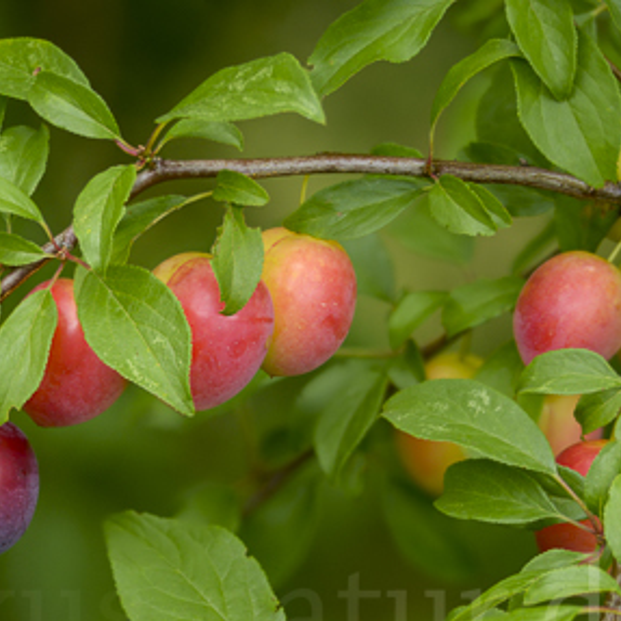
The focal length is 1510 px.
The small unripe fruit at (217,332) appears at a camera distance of 30.0 centimetres.
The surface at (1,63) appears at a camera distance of 29.2 centimetres.
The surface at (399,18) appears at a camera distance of 30.3 centimetres.
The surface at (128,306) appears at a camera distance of 26.4 centimetres.
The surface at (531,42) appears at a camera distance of 29.1 centimetres.
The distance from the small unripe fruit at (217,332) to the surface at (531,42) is 8.2 centimetres.
